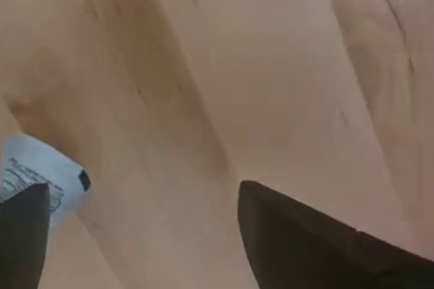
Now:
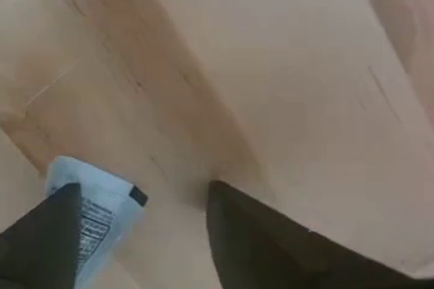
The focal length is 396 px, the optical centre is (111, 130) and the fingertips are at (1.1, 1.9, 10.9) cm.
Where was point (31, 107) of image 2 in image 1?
[37, 95]
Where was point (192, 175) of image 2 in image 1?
[173, 173]
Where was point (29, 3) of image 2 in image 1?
out of view
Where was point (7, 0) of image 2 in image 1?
out of view
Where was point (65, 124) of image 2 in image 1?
[66, 115]
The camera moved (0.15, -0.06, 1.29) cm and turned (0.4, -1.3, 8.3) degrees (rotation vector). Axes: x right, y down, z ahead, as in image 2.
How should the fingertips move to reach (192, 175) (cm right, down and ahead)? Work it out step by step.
Same point in image 1: (173, 173)
Lens distortion: small
Without the rotation = (173, 173) rotated by (-0.4, 1.3, -8.3) degrees = (188, 166)
Shift in y = 166 - 175 = -9 px, too small to triangulate
Depth by eye ≈ 11.1 cm
Right of the camera = (x - centre x) · depth / focal length = (192 - 111) · 11.1 / 396 = 2.3 cm
Down from the camera = (y - centre y) · depth / focal length = (175 - 130) · 11.1 / 396 = 1.3 cm
From the fingertips = (right, down, depth) - fingertips = (2.3, 1.3, 11.1) - (1.1, 1.9, 10.9) = (1.2, -0.6, 0.2) cm
Between the fingers? yes
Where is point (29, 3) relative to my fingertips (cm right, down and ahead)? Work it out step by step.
Same point in image 1: out of view, so can't triangulate
Depth by eye ≈ 9.6 cm
Right of the camera = (x - centre x) · depth / focal length = (29 - 111) · 9.6 / 396 = -2.0 cm
Down from the camera = (y - centre y) · depth / focal length = (3 - 130) · 9.6 / 396 = -3.1 cm
From the fingertips = (right, down, depth) - fingertips = (-2.0, -3.1, 9.6) - (1.1, 1.9, 10.9) = (-3.1, -5.0, -1.3) cm
Between the fingers? no
